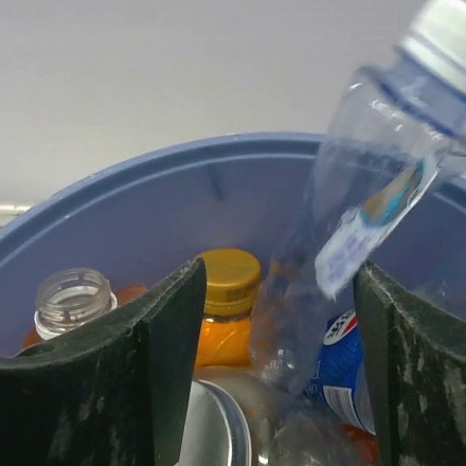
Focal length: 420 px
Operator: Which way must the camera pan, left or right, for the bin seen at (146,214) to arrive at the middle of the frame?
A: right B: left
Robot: B
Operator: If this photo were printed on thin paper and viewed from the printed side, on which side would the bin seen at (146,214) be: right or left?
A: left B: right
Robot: A
